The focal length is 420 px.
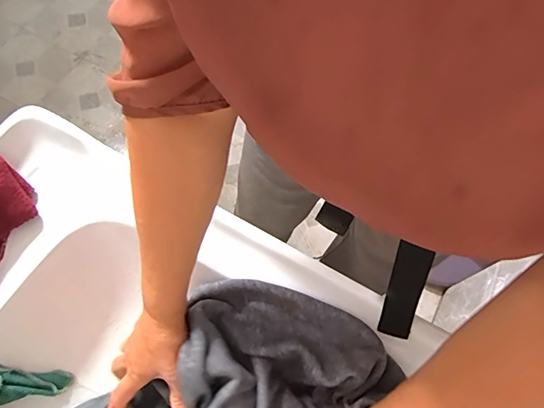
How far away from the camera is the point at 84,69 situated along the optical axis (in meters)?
1.51

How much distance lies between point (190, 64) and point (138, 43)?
0.04 metres

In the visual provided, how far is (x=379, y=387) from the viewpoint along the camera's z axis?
440 millimetres

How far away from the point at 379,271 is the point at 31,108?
0.68 meters

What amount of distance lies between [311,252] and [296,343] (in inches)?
35.12

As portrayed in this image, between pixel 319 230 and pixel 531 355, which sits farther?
pixel 319 230

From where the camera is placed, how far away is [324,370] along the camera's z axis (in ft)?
1.45

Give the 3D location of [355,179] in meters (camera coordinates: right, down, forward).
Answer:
(0.053, -0.016, 0.274)

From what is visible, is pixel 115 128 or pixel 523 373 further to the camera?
pixel 115 128

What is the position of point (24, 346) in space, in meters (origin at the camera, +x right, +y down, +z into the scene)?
(-0.290, 0.167, 0.469)

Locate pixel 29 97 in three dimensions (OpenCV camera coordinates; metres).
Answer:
(-0.869, -0.383, 1.434)

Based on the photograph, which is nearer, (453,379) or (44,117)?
(453,379)

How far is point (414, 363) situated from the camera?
1.456 feet

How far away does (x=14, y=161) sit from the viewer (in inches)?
19.56

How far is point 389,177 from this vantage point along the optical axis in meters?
0.27

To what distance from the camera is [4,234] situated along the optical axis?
46.0cm

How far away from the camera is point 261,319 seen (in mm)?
476

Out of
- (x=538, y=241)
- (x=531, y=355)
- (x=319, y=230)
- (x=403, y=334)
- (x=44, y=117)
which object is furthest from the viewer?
(x=319, y=230)

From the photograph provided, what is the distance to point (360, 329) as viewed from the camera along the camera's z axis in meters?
0.45

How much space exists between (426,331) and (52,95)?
146.6 centimetres

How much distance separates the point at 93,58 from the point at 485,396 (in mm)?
1641

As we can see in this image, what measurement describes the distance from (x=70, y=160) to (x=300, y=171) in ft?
1.23

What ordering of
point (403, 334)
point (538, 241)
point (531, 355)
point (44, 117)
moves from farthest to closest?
point (44, 117), point (403, 334), point (531, 355), point (538, 241)
